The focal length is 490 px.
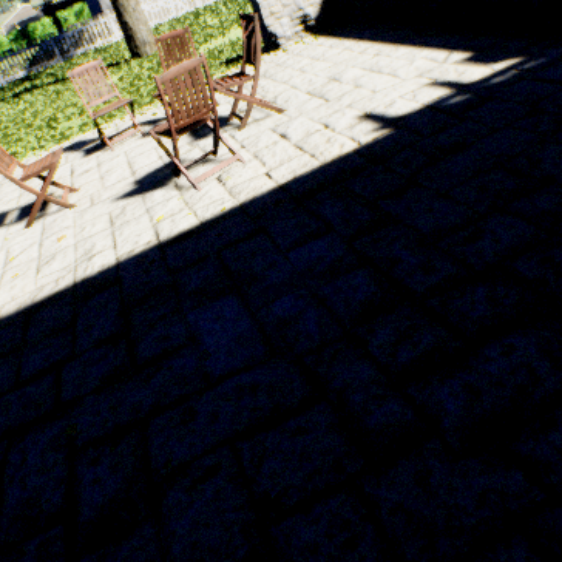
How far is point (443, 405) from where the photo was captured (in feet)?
7.21

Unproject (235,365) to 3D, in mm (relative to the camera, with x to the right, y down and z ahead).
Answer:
(-249, 429, 2691)

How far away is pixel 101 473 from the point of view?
240cm

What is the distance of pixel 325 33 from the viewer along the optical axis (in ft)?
26.7

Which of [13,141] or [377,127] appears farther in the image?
[13,141]

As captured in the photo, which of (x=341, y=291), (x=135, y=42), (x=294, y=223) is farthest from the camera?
(x=135, y=42)

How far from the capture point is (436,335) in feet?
8.13

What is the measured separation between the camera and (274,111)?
5704 millimetres

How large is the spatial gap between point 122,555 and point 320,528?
2.61 ft

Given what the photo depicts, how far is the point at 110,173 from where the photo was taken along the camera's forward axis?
5.76 m

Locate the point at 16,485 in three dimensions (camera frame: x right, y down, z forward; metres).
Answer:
(-1.31, 1.00, 2.48)

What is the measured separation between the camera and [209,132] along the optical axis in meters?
5.85

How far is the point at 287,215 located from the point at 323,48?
4.81 meters

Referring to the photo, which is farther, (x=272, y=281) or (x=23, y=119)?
(x=23, y=119)

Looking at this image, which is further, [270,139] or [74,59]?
[74,59]

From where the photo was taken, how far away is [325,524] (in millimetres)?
1966

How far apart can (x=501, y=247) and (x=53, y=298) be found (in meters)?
3.15

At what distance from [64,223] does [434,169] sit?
3638mm

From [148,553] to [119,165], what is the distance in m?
4.81

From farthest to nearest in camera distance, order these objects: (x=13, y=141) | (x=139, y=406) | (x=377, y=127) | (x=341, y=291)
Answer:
(x=13, y=141), (x=377, y=127), (x=341, y=291), (x=139, y=406)

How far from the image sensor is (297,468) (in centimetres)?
216

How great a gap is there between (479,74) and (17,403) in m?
4.75

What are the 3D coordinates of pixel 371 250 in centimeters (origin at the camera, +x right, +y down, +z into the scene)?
(54, -20, 311)
